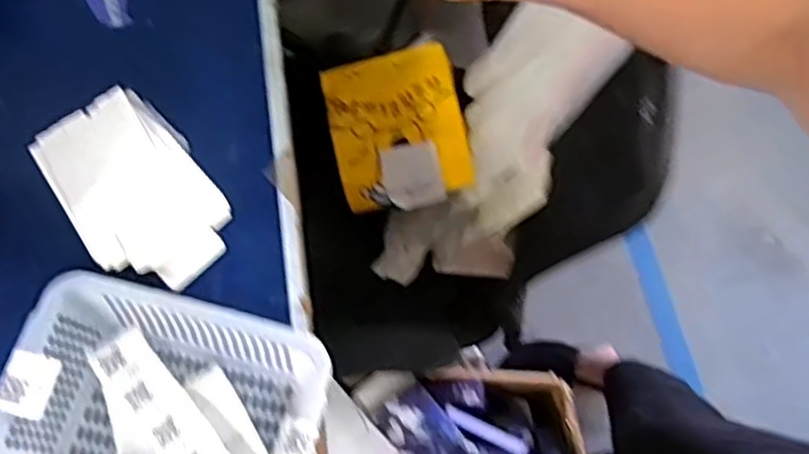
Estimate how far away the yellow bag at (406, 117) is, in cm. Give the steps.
Edge pixels: (380, 55), (416, 208)
Actual size ~ 22.2 cm
Size in the image = sqrt((416 - 380)**2 + (208 - 55)**2) = 157 px
Focal length ~ 740 px
Distance = focal length * actual size / size in the image = 740 * 22.2 / 157 = 104.6 cm
